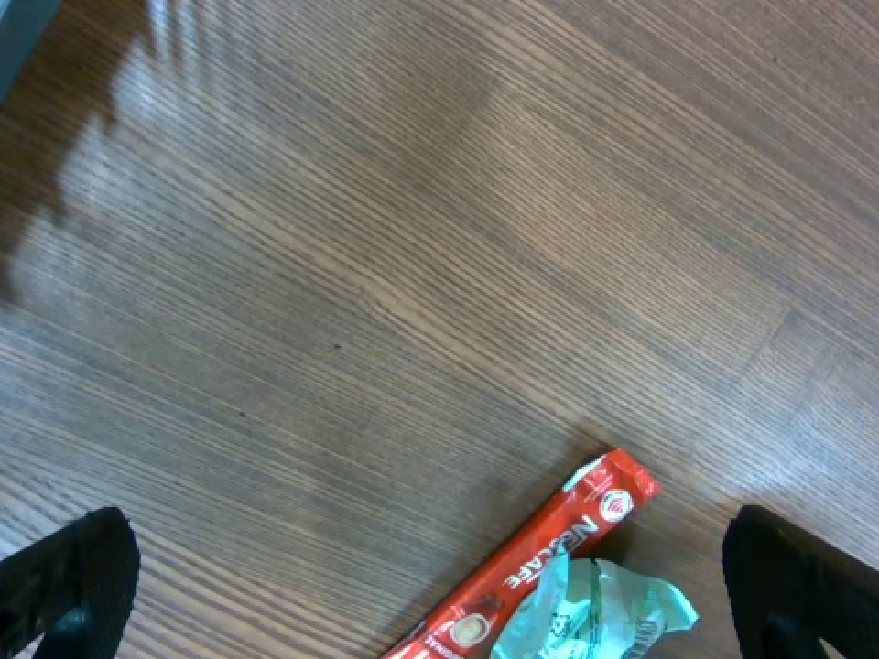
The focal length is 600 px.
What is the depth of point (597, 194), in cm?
23.9
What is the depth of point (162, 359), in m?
0.226
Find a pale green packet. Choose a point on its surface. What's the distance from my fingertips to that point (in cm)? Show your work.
Where the fingertips would meet: pixel (428, 541), depth ≈ 9.5 cm
Pale green packet: pixel (597, 612), depth ≈ 22.5 cm
Ahead = object depth − fingertip depth = 22.5 − 9.5 = 13.0 cm
Right of the fingertips ≈ 6.3 cm
Down from the fingertips ≈ 7.3 cm
Total distance = √(ahead² + right² + down²) = √(13.0² + 6.3² + 7.3²) = 16.2 cm
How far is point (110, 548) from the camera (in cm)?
8.9
